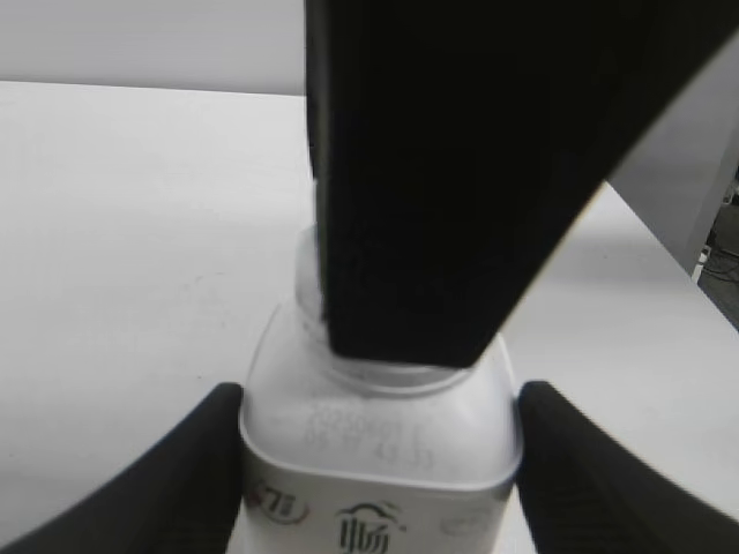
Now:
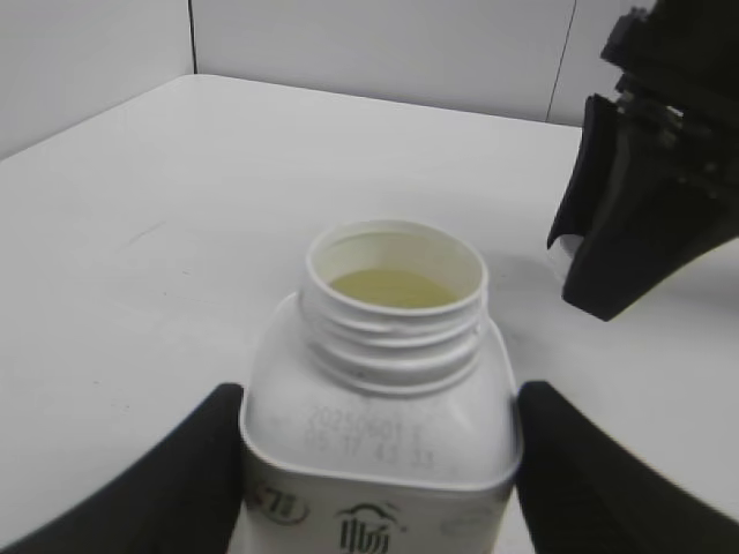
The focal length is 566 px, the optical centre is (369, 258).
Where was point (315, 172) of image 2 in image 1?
[92, 180]
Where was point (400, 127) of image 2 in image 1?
[198, 118]
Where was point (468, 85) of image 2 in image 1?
[270, 67]
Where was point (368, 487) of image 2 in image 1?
moved
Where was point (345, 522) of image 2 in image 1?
moved
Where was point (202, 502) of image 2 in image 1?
on the gripper
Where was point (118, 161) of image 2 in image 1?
out of view
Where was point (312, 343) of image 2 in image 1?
moved
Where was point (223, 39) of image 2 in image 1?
out of view
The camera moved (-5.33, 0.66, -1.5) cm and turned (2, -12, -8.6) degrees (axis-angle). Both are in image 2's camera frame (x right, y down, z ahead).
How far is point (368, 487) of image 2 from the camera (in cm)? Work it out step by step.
In image 1: it moved, so can't triangulate
Depth ≈ 9.9 cm
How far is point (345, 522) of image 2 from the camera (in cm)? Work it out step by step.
In image 1: it moved, so can't triangulate
Depth ≈ 10.4 cm
